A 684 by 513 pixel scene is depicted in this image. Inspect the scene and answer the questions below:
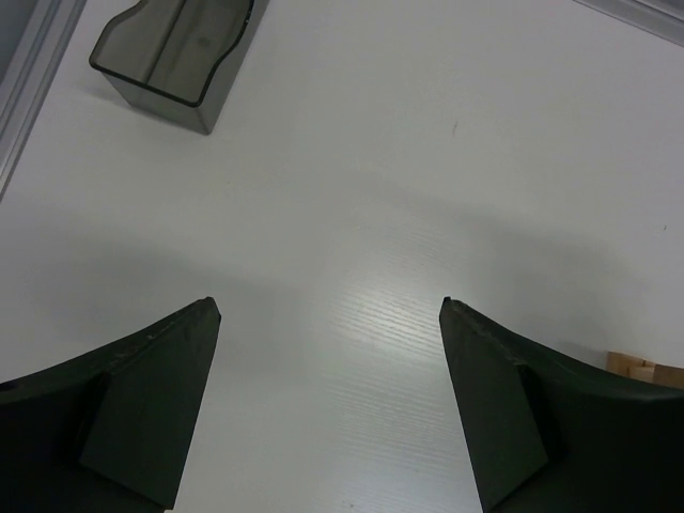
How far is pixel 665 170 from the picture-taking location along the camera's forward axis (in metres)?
0.420

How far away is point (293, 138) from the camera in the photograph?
1.199 feet

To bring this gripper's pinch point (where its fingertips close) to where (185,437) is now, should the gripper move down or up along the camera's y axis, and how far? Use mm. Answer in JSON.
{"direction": "down", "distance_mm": 34}

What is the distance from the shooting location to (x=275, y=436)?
13.31 inches

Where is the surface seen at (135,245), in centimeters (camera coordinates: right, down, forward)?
(-17.0, -0.9, 33.7)

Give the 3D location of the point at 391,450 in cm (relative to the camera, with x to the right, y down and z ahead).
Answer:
(3.8, 16.3, 35.1)

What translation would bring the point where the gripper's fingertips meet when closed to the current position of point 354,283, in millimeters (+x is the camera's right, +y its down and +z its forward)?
(14, 4, 211)

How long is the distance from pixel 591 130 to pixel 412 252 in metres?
0.225

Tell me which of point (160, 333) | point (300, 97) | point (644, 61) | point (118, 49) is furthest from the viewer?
point (644, 61)

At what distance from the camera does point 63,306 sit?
0.324m

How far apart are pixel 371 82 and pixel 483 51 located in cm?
11.9

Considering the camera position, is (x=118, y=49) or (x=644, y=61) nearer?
(x=118, y=49)

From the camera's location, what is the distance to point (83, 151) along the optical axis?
33.8cm

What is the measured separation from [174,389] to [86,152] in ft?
0.999

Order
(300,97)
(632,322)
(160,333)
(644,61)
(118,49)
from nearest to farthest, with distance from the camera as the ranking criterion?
(160,333), (118,49), (300,97), (632,322), (644,61)

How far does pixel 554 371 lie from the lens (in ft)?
0.265

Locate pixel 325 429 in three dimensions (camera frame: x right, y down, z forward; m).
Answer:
(-0.017, 0.142, 0.345)

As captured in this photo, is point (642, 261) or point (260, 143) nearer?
point (260, 143)

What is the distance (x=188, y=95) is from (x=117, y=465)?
13.24 inches

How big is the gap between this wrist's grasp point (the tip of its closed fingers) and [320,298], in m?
0.207

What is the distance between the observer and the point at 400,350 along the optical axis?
36.0cm

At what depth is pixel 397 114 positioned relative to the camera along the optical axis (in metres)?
0.382

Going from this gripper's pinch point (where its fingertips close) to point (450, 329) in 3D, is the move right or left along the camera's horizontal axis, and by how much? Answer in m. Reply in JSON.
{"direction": "right", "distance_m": 0.042}

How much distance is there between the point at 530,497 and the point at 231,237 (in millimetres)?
304

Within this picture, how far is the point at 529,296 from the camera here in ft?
1.258

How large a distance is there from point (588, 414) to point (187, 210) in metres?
0.336
